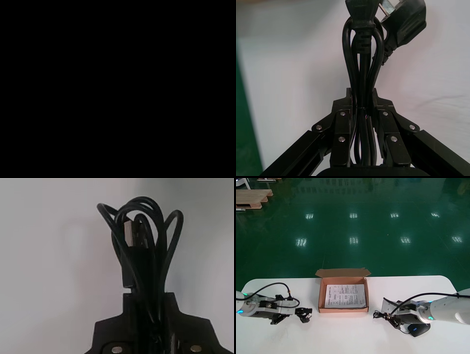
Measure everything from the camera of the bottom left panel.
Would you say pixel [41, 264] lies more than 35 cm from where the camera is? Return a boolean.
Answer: False
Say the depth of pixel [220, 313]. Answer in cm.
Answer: Measured from the camera, pixel [220, 313] is 23.3 cm away.
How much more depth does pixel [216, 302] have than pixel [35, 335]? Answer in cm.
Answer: Depth-wise, pixel [216, 302] exceeds pixel [35, 335] by 3.9 cm.
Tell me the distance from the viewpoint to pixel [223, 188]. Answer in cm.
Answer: Pixel [223, 188] lies at roughly 24.3 cm from the camera.
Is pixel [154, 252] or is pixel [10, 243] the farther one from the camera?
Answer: Of pixel [154, 252] and pixel [10, 243], the more distant from the viewpoint is pixel [10, 243].
